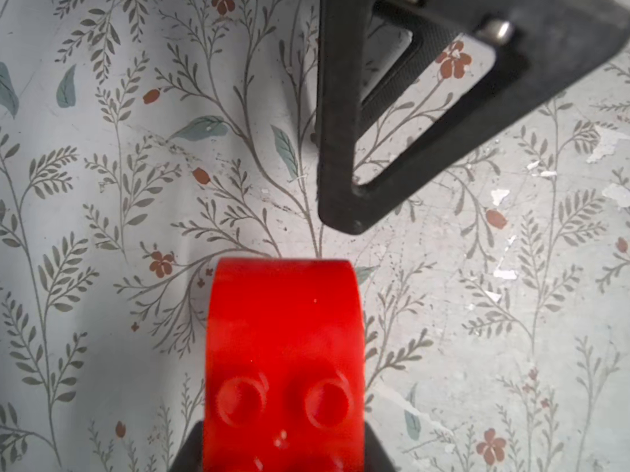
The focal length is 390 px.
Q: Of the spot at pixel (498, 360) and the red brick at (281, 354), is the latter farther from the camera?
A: No.
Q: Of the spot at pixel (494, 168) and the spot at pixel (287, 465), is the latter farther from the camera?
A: No.
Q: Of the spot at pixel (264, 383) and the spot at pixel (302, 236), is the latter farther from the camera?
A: Yes.
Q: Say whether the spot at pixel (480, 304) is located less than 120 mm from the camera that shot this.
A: No.
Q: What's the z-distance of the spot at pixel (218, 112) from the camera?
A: 201 mm.
